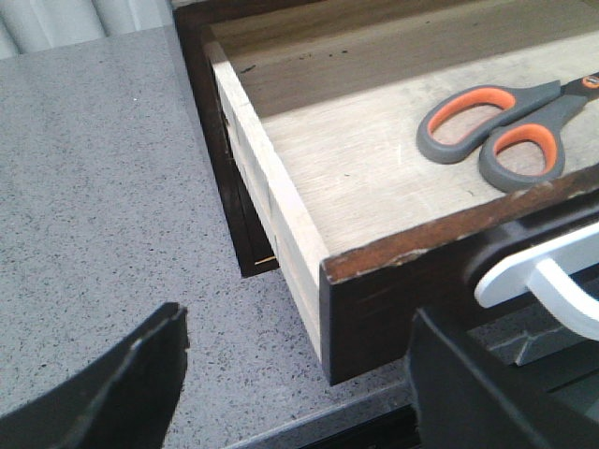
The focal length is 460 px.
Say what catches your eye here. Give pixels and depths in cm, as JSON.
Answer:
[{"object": "white handle", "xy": [538, 271], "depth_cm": 16.0}, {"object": "drawer", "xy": [374, 282], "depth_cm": 13.8}]

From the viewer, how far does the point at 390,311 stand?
15.6 centimetres

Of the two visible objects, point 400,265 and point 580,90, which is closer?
point 400,265

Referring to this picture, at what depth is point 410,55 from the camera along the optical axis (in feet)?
1.12

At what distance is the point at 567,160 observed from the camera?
0.847 ft

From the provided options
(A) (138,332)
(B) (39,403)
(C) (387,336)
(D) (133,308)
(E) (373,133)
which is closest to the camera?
(B) (39,403)

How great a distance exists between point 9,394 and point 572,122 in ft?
1.30

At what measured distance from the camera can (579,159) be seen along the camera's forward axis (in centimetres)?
25.8

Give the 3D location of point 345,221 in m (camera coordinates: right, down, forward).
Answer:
(0.024, 0.008, 0.238)

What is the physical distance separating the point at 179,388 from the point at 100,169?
40.9 cm

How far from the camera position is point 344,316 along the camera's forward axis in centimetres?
14.8

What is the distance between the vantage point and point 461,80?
320mm

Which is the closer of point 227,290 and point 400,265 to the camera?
point 400,265

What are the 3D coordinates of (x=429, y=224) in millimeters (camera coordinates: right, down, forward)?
(39, 6, 140)

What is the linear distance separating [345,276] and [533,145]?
190 millimetres

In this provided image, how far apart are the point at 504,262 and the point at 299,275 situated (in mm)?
72

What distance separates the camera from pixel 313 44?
0.32 meters

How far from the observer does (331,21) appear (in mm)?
310
